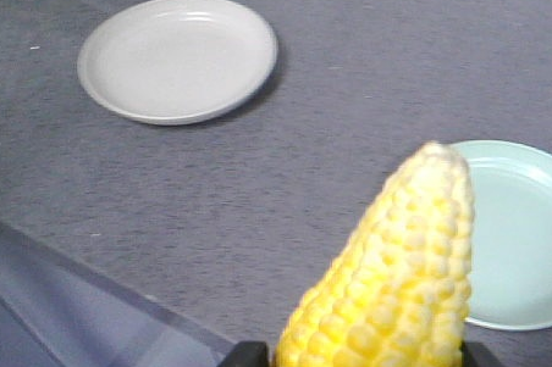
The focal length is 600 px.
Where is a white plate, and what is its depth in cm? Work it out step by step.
Position in the image: (174, 60)
Edge pixels: (78, 59), (275, 59)
Span in pixels = 275 - 78 = 197 px
True span ~ 20.6 cm
Depth = focal length * true span / span in pixels = 600 * 20.6 / 197 = 62.7 cm
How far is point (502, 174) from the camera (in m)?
0.553
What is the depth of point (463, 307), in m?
0.107
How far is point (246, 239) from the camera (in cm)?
52.7
